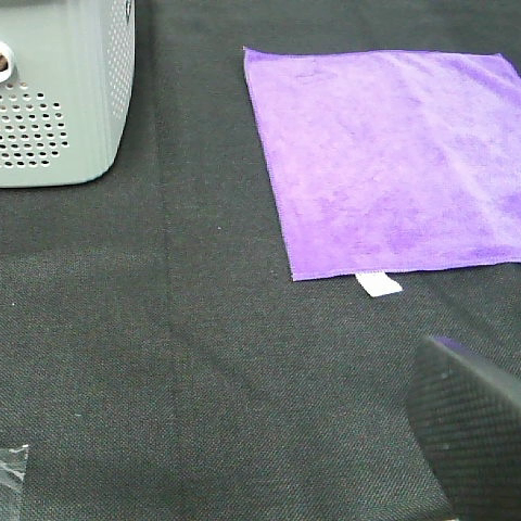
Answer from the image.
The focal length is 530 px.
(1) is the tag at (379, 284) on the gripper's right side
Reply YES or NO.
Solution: YES.
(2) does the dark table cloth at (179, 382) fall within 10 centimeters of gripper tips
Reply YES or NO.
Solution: NO.
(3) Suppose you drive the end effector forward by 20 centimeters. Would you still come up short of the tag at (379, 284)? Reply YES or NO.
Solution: YES.
